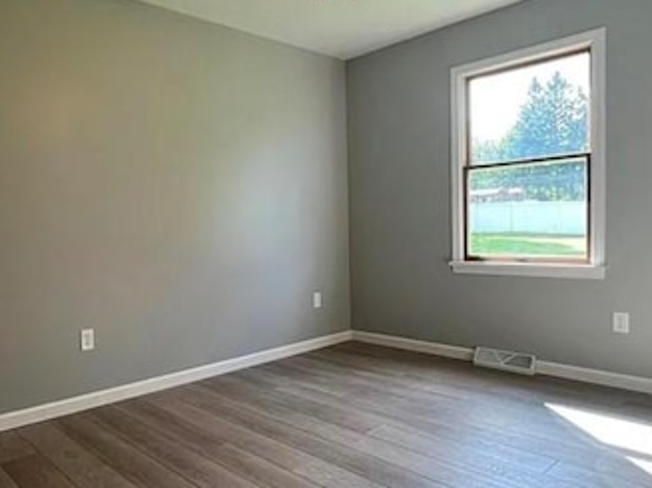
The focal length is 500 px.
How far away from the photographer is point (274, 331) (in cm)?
407

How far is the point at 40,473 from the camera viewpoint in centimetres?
204

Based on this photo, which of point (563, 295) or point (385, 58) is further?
point (385, 58)

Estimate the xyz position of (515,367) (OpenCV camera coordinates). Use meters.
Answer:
(1.27, 0.87, 3.90)

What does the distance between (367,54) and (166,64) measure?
2.02 metres

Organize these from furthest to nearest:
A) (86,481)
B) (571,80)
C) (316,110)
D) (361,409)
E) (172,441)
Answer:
(316,110) → (571,80) → (361,409) → (172,441) → (86,481)

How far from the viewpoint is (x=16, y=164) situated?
249 centimetres

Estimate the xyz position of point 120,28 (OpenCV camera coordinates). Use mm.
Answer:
(-1307, -1365, 2947)

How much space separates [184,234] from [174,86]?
1.02 metres

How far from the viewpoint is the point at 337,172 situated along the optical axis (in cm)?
468

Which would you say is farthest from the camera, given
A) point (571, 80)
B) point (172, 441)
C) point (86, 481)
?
point (571, 80)

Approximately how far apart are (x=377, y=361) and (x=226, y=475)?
209 cm

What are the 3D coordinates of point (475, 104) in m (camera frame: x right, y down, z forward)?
(1.09, -1.08, 4.16)

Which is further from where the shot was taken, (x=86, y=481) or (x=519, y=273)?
(x=519, y=273)

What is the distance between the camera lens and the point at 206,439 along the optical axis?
2.50 metres

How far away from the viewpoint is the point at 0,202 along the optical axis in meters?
2.42

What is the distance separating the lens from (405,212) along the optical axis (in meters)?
4.47

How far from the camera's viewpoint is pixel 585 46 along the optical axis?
3.61 metres

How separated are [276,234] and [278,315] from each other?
2.19ft

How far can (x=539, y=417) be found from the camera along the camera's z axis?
9.89ft

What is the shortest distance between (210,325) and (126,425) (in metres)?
1.06

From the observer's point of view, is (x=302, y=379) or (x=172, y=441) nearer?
(x=172, y=441)

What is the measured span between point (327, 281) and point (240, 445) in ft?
7.47
